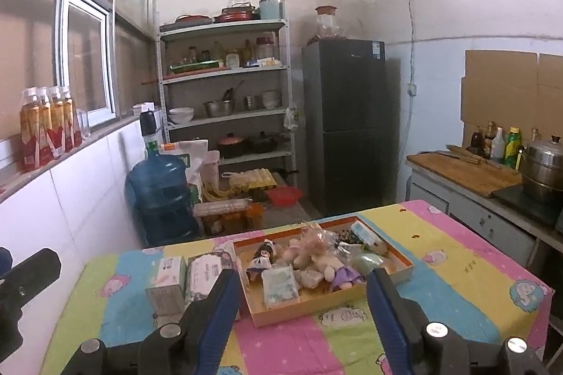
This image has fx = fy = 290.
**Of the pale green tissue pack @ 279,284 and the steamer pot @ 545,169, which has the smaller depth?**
The pale green tissue pack

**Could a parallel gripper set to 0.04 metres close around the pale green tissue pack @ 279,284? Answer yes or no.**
No

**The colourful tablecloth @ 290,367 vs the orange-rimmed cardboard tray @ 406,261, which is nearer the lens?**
The colourful tablecloth

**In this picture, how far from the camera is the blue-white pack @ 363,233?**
Approx. 0.56 metres

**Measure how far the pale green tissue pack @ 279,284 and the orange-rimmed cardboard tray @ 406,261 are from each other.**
Approx. 0.24 metres

